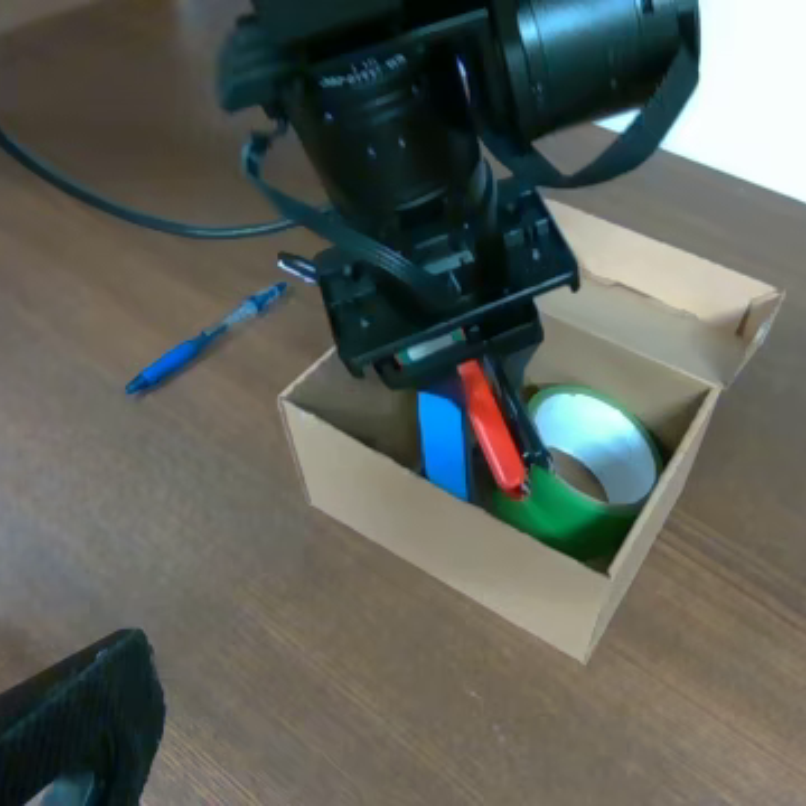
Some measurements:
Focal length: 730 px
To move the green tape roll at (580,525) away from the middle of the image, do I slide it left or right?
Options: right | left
right
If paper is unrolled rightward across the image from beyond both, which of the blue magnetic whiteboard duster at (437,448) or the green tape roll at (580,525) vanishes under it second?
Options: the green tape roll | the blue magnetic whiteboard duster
the green tape roll
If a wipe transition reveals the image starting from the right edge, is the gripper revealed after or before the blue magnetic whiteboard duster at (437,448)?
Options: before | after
before
